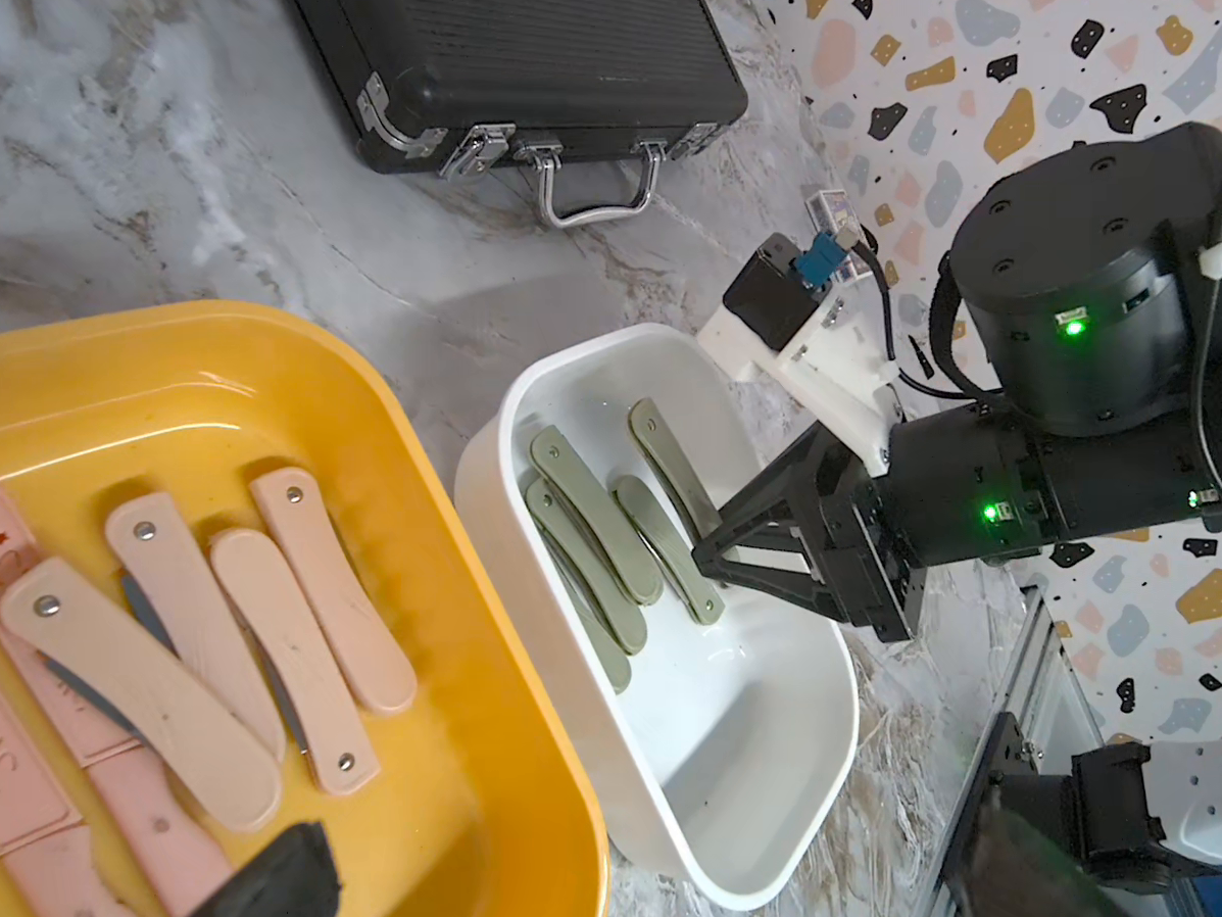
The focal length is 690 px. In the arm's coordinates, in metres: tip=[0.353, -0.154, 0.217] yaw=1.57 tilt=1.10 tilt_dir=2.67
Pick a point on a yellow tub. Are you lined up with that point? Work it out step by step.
Yellow tub: at (170, 397)
Going straight down, the gripper lands at: (251, 834)
Offset right in the picture ≈ -0.060 m
Offset up in the picture ≈ 0.127 m
Picture right, in the arm's axes = (cos(yaw), sin(yaw)) = (cos(1.57), sin(1.57)) = (0.001, 1.000)
Picture up, in the arm's axes = (-sin(yaw), cos(yaw)) = (-1.000, 0.001)
Move = offset right * picture right + offset up * picture up = -0.060 * (0.001, 1.000) + 0.127 * (-1.000, 0.001) = (-0.127, -0.060) m
New position = tip + move = (0.353, -0.154) + (-0.127, -0.060) = (0.226, -0.214) m
Distance to move = sqrt((-0.127)^2 + (-0.060)^2) = 0.140 m
Lined up (within 0.02 m)? 0.140 >= 0.02, so no
